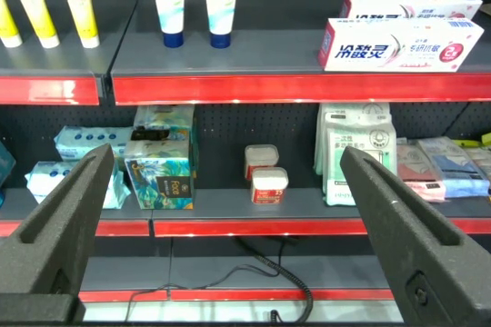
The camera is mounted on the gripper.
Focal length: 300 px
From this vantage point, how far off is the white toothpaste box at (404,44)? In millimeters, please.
402 mm
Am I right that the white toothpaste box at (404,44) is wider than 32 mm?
yep
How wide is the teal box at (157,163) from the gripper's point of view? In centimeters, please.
12.7 cm
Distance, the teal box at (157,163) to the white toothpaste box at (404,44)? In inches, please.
17.6 in
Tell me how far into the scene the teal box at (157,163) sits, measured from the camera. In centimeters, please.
60.1 cm
